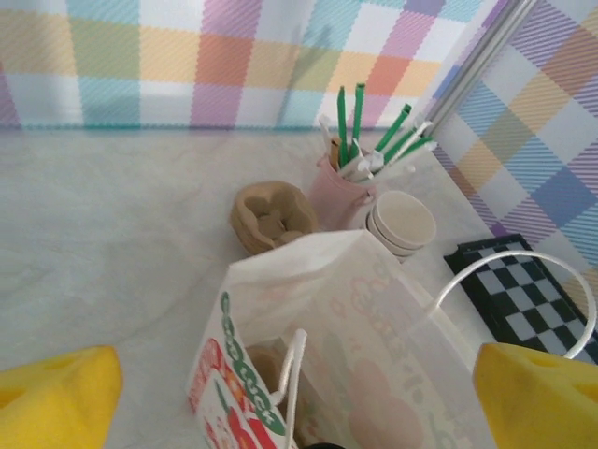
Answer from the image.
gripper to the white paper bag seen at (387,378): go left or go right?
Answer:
right
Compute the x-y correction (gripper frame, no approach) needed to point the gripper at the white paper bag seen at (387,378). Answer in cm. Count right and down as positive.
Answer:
7.7, 17.4
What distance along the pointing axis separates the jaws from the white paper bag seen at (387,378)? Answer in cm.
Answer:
14.8
